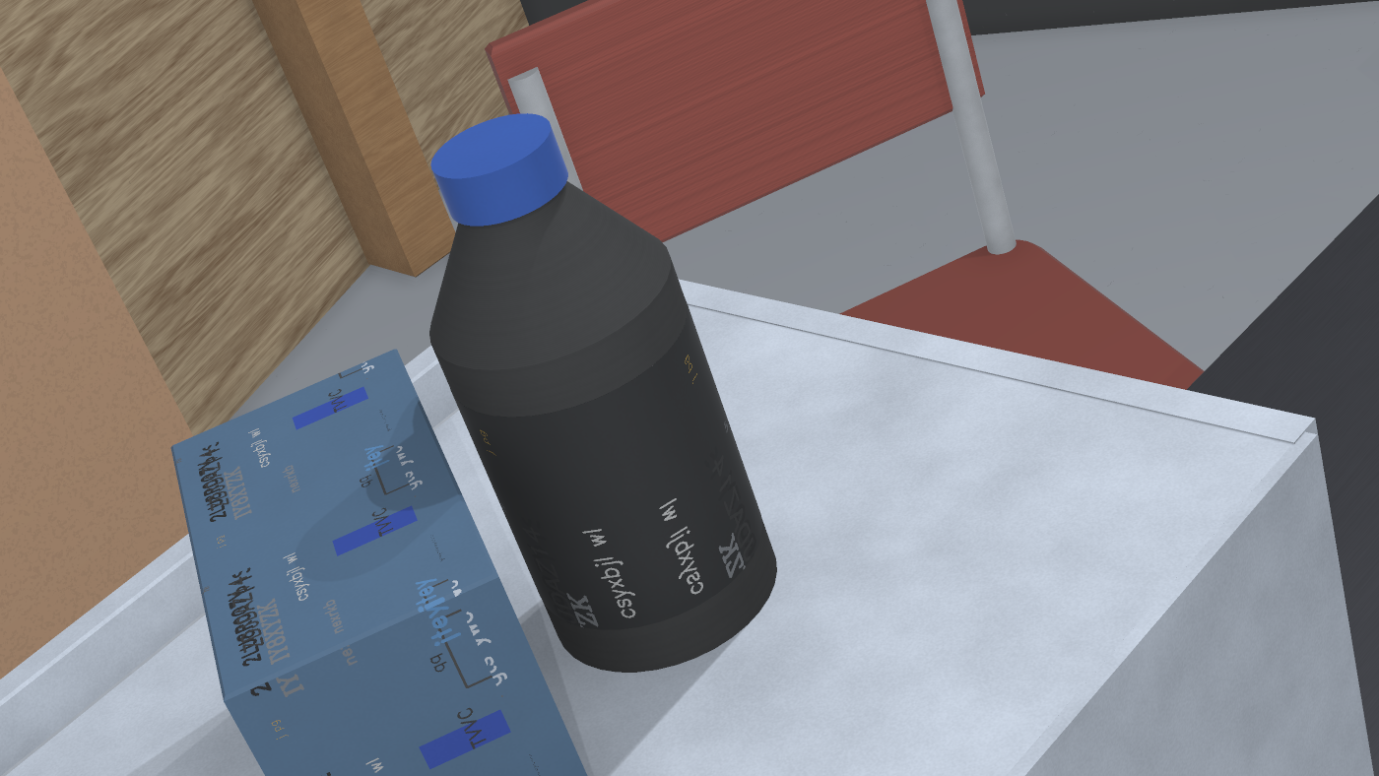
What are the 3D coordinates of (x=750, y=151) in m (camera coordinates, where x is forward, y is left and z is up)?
(1.856, -0.055, 0.213)

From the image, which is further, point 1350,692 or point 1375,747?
point 1375,747

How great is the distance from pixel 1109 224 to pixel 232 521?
2.478 meters

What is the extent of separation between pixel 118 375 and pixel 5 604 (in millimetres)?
197

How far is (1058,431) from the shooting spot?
0.568 m

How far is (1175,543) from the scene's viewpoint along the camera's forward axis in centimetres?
51.6

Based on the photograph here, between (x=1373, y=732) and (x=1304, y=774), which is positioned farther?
(x=1373, y=732)

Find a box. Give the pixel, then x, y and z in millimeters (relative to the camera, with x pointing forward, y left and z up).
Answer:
[360, 593], at (459, 73, -46)

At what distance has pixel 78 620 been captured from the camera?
2.171 ft

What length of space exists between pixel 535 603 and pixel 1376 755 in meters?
0.381

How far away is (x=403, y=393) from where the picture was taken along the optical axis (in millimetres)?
528

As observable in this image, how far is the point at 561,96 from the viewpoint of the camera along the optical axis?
5.813 ft

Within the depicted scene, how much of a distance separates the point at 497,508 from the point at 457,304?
13.7 centimetres

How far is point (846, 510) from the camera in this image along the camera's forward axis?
567mm

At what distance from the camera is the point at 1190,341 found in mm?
2579

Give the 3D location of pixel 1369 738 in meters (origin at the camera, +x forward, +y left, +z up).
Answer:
(0.795, -0.262, -0.135)

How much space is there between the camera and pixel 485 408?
1.635ft

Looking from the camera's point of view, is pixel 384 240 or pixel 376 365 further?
pixel 384 240
